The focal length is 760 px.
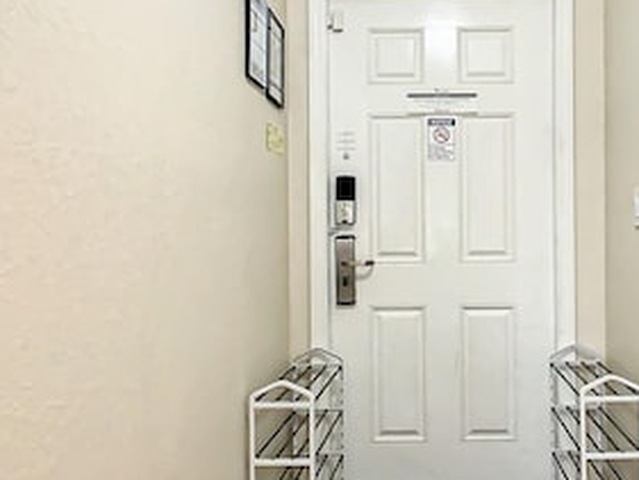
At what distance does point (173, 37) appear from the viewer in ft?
5.58

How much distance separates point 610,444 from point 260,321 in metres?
1.22

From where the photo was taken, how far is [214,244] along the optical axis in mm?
1998

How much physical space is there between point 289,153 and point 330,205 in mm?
252

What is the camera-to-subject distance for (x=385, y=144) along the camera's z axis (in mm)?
2957

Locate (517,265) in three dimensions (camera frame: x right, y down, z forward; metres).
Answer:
(0.77, 0.10, 2.88)

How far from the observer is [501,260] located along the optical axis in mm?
2895

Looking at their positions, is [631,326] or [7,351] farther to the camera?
[631,326]

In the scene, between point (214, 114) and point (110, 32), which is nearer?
point (110, 32)

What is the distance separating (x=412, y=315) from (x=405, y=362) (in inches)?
7.4

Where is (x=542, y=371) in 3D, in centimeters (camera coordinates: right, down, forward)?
(87, 51, 286)

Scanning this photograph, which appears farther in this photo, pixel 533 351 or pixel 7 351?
pixel 533 351

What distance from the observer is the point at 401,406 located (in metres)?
2.95

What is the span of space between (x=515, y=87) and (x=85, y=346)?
2.09 meters

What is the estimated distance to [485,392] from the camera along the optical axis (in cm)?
291

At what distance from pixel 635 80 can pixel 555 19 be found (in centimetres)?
62

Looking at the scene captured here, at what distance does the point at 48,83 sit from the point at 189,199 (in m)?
0.66

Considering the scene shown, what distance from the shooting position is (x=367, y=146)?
9.74ft

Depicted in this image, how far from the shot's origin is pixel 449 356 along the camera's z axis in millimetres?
2932

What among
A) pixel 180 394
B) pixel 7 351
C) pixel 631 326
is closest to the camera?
pixel 7 351

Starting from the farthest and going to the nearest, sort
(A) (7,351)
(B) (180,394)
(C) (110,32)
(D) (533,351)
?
1. (D) (533,351)
2. (B) (180,394)
3. (C) (110,32)
4. (A) (7,351)

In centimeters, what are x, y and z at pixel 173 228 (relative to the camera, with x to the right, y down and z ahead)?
(-30, -3, 170)

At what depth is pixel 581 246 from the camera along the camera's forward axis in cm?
280
